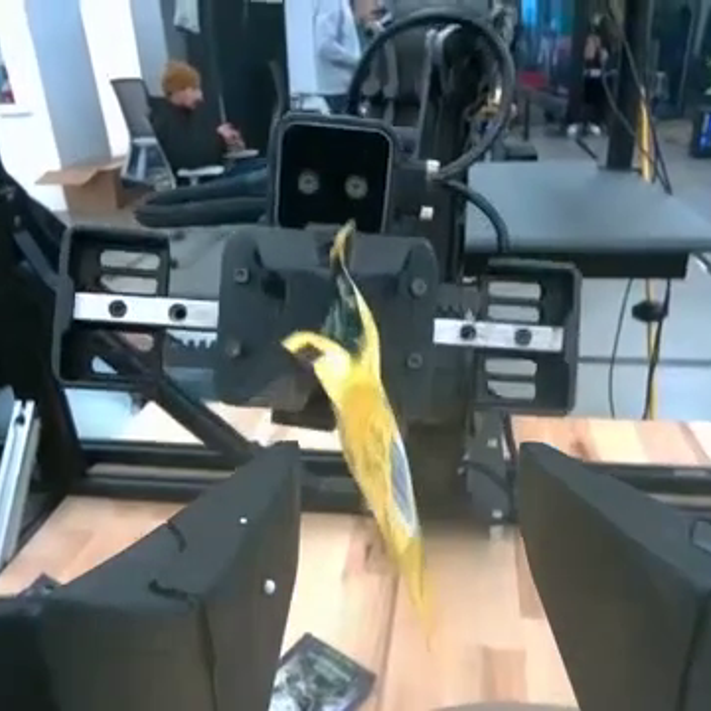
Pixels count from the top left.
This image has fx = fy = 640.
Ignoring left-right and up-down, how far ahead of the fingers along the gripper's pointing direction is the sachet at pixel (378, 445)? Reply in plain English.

The forward distance from the fingertips along the approach axis to the sachet at pixel (378, 445) is 0.009 m.

